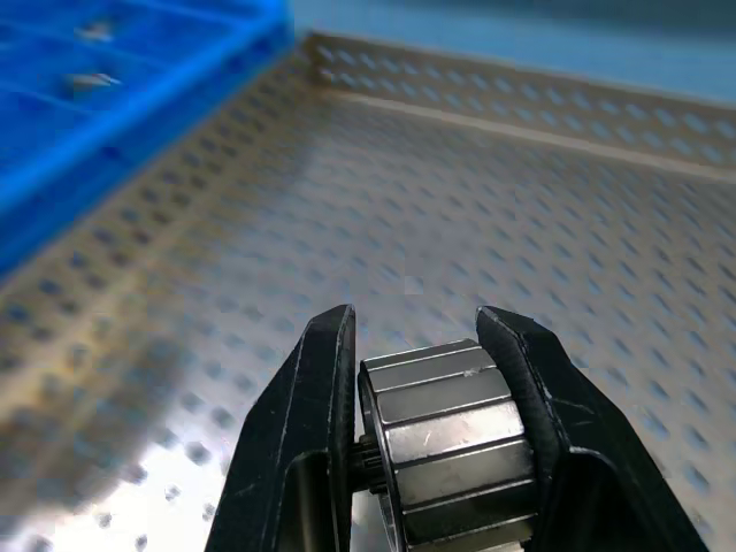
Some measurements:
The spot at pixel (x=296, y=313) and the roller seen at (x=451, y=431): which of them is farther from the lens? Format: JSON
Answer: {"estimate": "spot at pixel (x=296, y=313)"}
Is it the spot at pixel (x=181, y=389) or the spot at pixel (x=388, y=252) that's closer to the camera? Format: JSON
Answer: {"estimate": "spot at pixel (x=181, y=389)"}
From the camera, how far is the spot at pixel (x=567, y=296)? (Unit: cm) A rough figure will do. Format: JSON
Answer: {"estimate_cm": 21}
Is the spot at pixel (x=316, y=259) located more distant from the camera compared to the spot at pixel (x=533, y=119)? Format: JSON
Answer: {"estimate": false}
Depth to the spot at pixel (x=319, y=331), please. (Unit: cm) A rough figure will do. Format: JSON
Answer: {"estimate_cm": 8}
